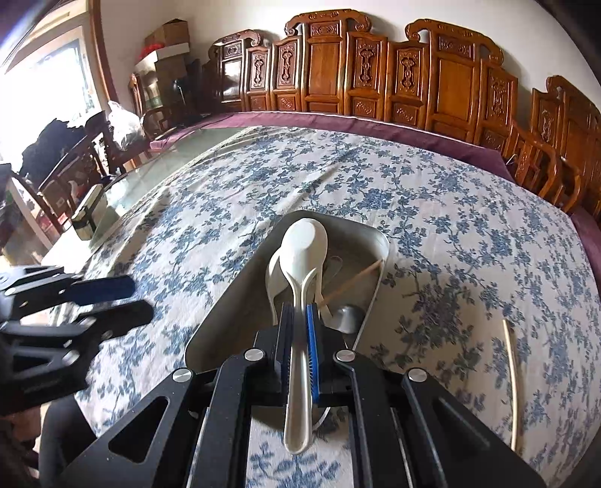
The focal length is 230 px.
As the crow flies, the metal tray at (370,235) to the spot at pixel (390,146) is thirty-nine centimetres.
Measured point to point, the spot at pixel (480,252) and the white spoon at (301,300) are thirty centimetres apart.
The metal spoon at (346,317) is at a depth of twenty-two centimetres.
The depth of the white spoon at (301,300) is thirteen centimetres.
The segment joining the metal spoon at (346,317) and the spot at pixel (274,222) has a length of eighteen centimetres.
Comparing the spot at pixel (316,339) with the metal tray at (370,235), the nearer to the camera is the spot at pixel (316,339).
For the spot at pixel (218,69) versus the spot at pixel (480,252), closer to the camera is the spot at pixel (480,252).
